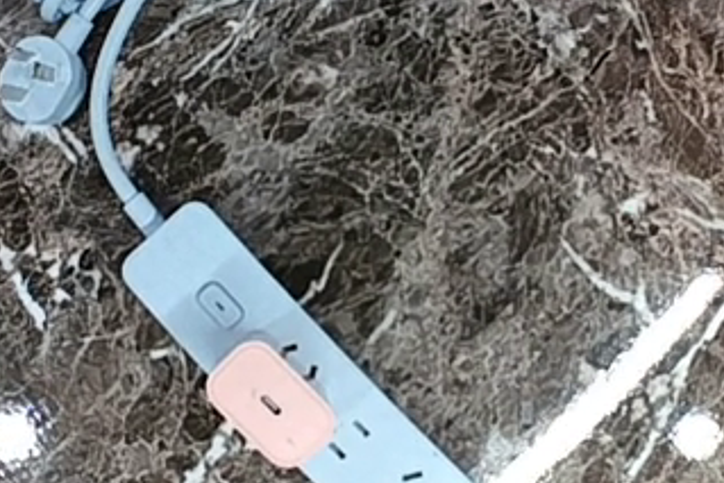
In a per-half count of items, which half's total, right or left, does the light blue power strip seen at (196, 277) not add to?
a: right
b: left
a: right
Measured horizontally, which side edge of the photo is a shorter distance from the light blue power strip: right or left?
a: right
b: left
b: left
